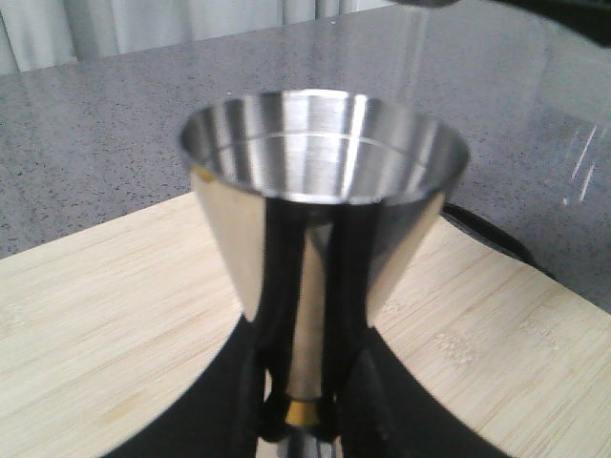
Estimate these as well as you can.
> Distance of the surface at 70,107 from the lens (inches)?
It's 17.7 inches away.
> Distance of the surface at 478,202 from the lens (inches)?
It's 14.1 inches away.
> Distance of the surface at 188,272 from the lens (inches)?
It's 10.3 inches away.
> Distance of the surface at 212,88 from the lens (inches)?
It's 19.8 inches away.
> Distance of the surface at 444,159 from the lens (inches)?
It's 3.6 inches away.
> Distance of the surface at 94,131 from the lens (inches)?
It's 16.3 inches away.
